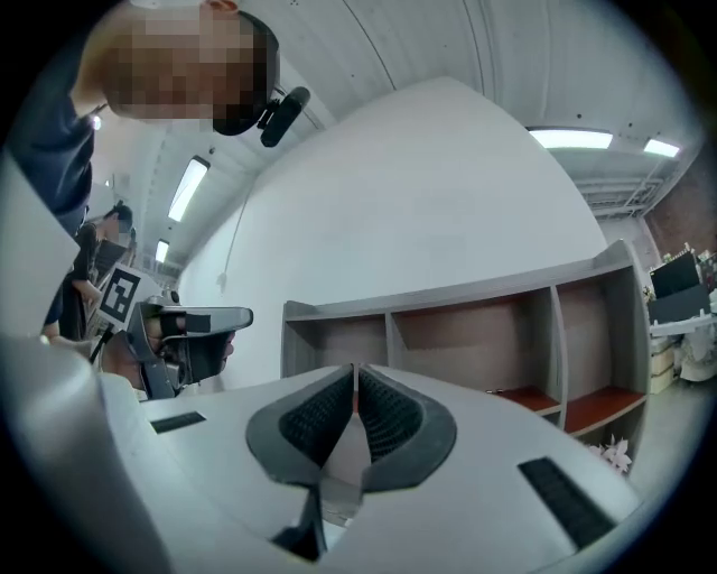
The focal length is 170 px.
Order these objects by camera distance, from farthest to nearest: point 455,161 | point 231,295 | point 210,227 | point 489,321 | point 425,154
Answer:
point 210,227
point 231,295
point 425,154
point 455,161
point 489,321

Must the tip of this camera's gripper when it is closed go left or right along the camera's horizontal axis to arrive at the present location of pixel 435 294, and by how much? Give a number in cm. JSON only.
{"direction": "right", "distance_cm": 19.7}

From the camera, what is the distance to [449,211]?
1.483ft

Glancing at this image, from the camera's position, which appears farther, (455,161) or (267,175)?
(267,175)

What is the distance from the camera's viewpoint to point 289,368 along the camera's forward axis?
0.436 m

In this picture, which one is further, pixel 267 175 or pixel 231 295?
pixel 267 175

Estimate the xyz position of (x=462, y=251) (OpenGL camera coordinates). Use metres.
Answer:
(0.279, 0.088, -0.409)

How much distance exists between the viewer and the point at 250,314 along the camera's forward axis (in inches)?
7.38

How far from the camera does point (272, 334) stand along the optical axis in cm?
68.9

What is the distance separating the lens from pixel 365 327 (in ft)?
1.587

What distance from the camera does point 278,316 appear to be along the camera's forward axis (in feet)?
2.276

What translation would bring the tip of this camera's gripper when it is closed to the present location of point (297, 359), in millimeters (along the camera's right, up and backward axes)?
(-177, -173, -362)

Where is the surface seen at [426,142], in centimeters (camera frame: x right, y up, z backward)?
(28.6, 59.9, -56.4)

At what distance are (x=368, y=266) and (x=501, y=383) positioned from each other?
1.587 ft

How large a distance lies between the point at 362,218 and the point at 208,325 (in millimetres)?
572

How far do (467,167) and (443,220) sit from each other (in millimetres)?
245

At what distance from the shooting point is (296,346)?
47.6cm

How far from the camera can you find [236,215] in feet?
4.689

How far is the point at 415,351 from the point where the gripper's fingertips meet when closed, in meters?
0.352

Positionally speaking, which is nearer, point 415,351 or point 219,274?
point 415,351

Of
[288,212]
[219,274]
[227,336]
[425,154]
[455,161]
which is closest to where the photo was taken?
[227,336]

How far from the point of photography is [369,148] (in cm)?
72.1

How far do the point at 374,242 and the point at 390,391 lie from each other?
0.509m

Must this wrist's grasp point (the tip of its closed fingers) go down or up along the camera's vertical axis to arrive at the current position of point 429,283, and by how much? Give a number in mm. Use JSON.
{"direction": "up", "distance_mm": 56}

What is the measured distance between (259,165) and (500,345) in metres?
2.327

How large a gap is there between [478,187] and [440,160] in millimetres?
194

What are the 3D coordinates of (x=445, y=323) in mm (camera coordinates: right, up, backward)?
(215, -97, -386)
